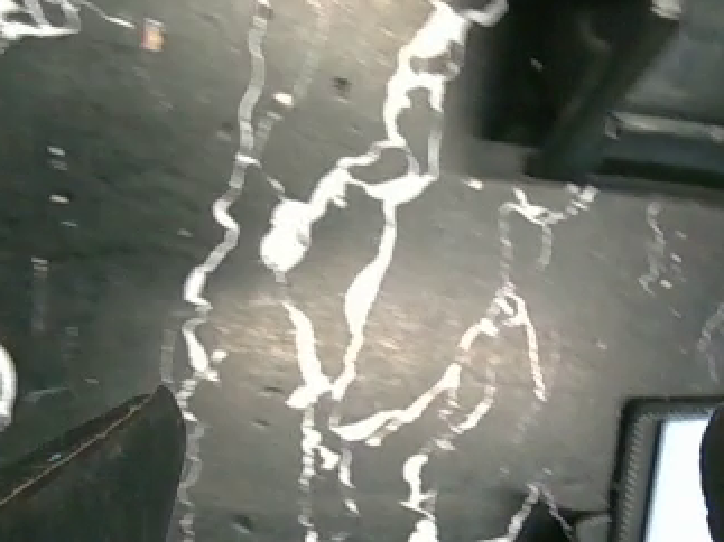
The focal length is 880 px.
(1) Report the point-to-point distance between the surface at (559, 274) and the surface at (415, 281). (Unit: cm) Round it.
Solution: Estimated: 5 centimetres.
(2) Guess how far the surface at (310, 406) is from the lens. (Unit: cm) Round it.
Solution: It's about 27 centimetres away.
(3) Give the depth of the surface at (418, 70) relative to the camera. (Unit: cm) Round it.
Solution: 25 centimetres.
(4) How far from the camera would you say the surface at (48, 227) is? (Unit: cm) Round it.
Solution: The surface at (48, 227) sits about 24 centimetres away.
(5) From where this photo was taken, how far away is the surface at (415, 281)? (Unit: cm) Round it.
Solution: Approximately 27 centimetres.
(6) what is distance between the surface at (310, 406) and the surface at (418, 70)
(Unit: cm) Round it.
Solution: 10 centimetres or so.
(7) Tell me how far into the scene the surface at (492, 79) sits, measured from the camera. (Unit: cm) Round it.
Solution: The depth is 26 centimetres.
